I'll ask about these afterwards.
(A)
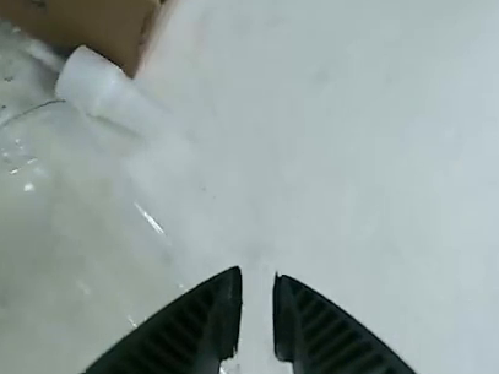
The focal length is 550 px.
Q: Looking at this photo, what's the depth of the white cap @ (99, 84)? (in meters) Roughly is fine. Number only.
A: 0.23
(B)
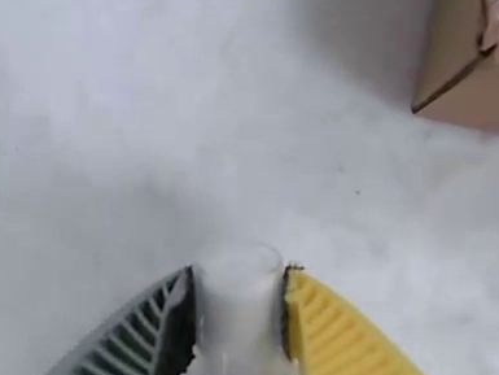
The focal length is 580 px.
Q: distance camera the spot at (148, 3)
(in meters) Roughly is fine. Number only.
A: 0.17
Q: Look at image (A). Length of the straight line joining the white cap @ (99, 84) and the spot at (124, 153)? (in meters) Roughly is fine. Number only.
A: 0.03
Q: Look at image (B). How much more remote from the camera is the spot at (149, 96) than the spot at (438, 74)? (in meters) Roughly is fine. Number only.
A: 0.03
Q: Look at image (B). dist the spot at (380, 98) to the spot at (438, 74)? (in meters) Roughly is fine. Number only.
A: 0.03
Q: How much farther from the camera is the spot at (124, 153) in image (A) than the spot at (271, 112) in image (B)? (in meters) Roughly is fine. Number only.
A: 0.07
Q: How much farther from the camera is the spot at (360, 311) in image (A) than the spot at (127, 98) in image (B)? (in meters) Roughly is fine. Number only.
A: 0.07
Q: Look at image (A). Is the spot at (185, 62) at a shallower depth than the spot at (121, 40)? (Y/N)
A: N
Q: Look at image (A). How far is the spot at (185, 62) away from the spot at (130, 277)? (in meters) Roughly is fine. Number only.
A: 0.11
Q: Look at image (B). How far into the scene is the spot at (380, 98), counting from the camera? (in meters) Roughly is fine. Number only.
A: 0.17
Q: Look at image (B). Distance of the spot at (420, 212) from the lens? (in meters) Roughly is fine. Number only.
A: 0.16
